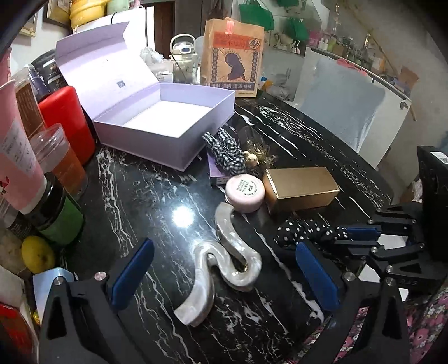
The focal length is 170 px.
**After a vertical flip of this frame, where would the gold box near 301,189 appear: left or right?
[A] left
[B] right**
B

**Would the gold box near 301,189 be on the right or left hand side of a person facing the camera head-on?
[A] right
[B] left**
B

